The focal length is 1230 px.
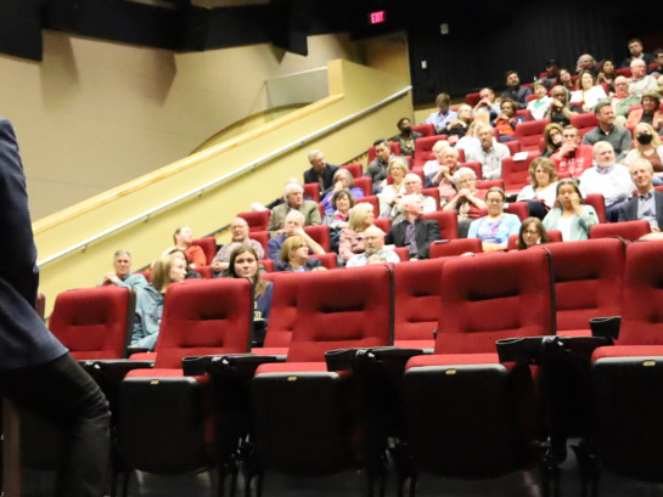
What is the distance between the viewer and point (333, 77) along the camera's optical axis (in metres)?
12.8

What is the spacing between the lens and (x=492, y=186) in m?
7.87

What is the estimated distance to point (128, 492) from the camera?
4.40 meters

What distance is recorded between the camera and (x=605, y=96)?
10071 mm

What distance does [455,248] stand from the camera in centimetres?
626

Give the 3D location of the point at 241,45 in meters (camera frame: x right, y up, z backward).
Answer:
(-0.93, 2.12, -12.74)

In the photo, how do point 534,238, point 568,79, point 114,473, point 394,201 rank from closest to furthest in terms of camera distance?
point 114,473, point 534,238, point 394,201, point 568,79

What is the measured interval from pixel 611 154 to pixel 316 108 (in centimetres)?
514

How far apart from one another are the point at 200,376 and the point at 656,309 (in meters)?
1.41

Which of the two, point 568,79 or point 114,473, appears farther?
point 568,79

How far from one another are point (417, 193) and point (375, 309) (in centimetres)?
362

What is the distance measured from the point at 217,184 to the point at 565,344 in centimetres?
665

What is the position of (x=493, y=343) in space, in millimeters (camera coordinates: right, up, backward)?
(491, -291, -4025)

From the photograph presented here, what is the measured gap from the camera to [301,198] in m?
8.58

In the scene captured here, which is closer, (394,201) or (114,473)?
(114,473)

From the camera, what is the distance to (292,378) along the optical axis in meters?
3.84

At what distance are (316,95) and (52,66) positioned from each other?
341cm

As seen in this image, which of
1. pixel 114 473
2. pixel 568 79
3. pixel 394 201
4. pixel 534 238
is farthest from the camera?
pixel 568 79

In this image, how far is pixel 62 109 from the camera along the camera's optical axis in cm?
1046

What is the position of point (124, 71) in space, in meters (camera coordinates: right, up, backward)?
(-1.91, 1.65, -11.22)

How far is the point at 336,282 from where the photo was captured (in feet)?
14.3

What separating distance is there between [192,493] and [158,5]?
8157mm
